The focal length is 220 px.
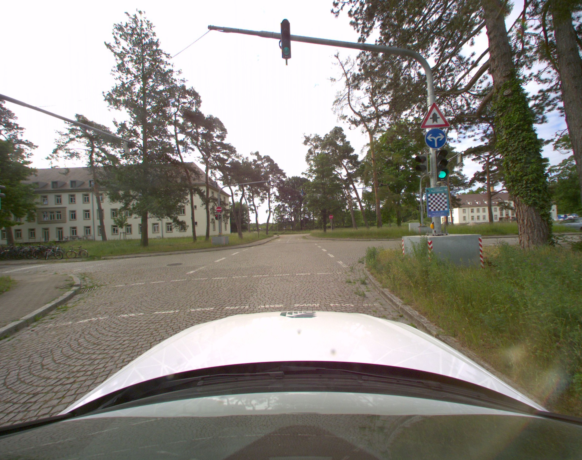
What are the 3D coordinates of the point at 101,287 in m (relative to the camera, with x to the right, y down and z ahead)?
(-6.69, 2.00, 7.50)

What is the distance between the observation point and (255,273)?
7.63 m

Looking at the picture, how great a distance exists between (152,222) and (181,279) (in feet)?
157

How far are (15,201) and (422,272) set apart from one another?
32048mm

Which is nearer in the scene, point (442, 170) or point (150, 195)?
point (442, 170)

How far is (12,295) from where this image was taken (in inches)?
247

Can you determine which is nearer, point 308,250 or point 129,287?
point 129,287

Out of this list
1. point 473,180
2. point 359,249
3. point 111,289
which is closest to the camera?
point 111,289

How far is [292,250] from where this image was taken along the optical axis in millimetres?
15538

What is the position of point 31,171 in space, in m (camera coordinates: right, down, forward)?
(-26.92, -5.73, 22.26)

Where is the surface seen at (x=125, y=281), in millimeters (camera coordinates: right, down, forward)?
(-6246, 1909, 8021)

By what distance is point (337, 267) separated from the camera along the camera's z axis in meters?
8.15

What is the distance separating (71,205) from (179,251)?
4726cm

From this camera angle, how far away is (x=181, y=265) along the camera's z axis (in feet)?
35.6

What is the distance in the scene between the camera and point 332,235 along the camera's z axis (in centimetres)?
3161

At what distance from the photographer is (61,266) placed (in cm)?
1273

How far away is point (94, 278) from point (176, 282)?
4969 millimetres

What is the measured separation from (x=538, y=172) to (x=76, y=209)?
67778mm

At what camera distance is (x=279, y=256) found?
477 inches

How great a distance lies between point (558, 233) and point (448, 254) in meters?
4.96

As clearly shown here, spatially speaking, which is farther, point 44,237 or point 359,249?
point 44,237

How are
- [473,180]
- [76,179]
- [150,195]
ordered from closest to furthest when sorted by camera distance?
[150,195] → [473,180] → [76,179]

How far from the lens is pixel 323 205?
34.3 m
